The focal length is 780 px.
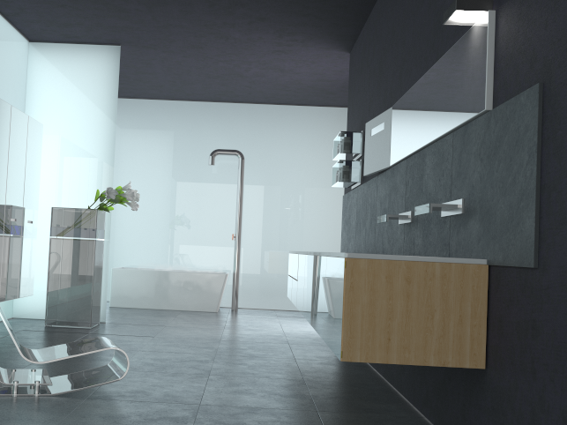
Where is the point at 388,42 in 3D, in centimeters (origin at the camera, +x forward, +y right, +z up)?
(757, 100, 162)

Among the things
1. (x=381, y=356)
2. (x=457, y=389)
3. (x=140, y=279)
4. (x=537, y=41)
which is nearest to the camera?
(x=537, y=41)

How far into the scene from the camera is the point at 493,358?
398cm

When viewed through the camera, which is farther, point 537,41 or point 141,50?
point 141,50

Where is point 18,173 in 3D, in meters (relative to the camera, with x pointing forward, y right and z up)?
(8.99, -3.11, 0.46)

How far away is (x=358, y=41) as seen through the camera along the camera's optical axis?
9.82 metres

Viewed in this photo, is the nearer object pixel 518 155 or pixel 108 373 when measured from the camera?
pixel 518 155

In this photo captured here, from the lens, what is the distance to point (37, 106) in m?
10.4

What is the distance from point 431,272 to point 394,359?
485 mm

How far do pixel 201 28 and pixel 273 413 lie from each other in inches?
229

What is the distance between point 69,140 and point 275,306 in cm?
544

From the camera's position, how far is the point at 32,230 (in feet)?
31.7

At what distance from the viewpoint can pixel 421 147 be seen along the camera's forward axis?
5.70m

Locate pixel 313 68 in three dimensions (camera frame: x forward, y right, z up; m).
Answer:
(11.57, 0.44, 2.12)

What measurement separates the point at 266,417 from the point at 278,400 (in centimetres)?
60

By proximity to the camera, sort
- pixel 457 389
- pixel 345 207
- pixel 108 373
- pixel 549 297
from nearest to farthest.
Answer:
pixel 549 297
pixel 457 389
pixel 108 373
pixel 345 207

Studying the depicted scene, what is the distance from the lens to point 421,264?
4.08 m

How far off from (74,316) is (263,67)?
15.2 feet

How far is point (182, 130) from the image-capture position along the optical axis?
14.3 meters

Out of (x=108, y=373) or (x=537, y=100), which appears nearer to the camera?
(x=537, y=100)

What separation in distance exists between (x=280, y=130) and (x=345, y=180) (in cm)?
565

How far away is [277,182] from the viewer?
1438cm

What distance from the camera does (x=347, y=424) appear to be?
16.4 ft
